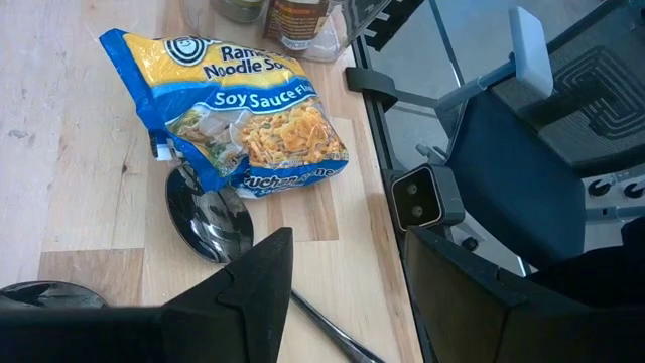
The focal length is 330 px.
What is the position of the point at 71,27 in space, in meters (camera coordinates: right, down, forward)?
(-0.170, -0.106, 0.217)

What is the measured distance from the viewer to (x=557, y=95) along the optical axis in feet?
3.37

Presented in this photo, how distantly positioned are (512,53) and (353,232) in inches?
30.57

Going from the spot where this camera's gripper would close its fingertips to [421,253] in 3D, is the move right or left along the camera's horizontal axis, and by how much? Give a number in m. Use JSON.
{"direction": "right", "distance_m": 0.017}

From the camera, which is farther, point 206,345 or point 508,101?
point 508,101

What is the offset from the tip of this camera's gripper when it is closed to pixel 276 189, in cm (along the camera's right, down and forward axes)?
(-4.2, -1.6, 10.8)

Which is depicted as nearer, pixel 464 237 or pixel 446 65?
pixel 464 237

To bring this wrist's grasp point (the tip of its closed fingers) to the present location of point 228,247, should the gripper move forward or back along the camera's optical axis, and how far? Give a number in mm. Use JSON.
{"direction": "forward", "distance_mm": 87}

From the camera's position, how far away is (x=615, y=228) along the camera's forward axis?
3.327 ft

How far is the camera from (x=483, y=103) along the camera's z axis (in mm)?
1019

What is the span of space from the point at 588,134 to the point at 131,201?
1.31 m

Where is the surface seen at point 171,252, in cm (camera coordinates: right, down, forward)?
(-9.1, 4.0, 19.4)

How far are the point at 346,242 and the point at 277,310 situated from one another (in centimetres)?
17.2

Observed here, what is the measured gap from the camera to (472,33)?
249.4 cm

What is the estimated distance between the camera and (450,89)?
2.04 meters

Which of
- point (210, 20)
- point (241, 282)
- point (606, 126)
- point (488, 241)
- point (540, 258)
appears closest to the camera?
point (241, 282)

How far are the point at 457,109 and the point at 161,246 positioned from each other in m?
1.03

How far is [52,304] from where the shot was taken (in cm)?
14.4

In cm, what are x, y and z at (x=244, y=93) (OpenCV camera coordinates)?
(-5.1, -5.9, 20.8)

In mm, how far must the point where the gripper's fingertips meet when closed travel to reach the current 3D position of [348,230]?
148

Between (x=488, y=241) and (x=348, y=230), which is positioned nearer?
(x=348, y=230)

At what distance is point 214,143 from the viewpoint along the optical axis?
18.5cm

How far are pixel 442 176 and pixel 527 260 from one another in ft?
2.91

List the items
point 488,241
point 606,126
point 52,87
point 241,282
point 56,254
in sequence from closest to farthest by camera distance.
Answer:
point 241,282 < point 56,254 < point 52,87 < point 606,126 < point 488,241

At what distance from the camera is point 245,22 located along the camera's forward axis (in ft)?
0.92

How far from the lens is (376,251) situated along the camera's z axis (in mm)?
261

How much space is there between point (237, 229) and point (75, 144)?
108 millimetres
